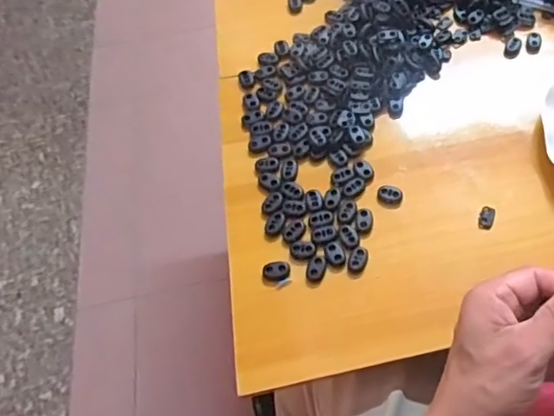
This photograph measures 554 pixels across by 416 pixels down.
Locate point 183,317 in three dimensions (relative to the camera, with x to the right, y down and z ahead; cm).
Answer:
(-14.4, 17.7, 97.8)

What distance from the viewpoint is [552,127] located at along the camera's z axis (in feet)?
1.430

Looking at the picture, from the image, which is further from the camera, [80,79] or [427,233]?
[80,79]

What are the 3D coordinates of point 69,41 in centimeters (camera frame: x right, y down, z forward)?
(-46.5, -39.0, 136.4)

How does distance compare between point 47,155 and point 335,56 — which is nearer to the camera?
point 335,56

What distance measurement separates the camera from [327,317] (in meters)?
0.439

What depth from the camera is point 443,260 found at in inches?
17.07

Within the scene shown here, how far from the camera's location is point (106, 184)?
1.141 metres

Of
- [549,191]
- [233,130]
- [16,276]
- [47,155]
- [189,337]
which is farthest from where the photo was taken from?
[47,155]

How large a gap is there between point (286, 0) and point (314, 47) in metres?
0.083

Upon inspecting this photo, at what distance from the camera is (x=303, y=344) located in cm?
43.4

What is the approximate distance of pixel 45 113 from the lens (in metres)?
1.271

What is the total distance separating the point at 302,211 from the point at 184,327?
1.847ft

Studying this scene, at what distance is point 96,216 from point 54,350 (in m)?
0.241

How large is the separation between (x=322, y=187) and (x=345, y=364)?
5.75 inches

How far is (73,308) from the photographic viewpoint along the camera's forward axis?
104.2 centimetres

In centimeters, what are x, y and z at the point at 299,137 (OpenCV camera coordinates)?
(2.3, -6.5, 50.4)

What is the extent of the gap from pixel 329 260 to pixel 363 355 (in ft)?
0.254

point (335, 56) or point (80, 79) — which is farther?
point (80, 79)

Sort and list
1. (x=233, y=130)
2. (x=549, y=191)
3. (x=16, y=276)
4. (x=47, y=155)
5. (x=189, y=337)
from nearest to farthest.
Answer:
(x=549, y=191)
(x=233, y=130)
(x=189, y=337)
(x=16, y=276)
(x=47, y=155)

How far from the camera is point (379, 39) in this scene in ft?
1.708

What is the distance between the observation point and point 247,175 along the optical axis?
0.499 meters

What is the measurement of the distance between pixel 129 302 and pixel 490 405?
801 millimetres
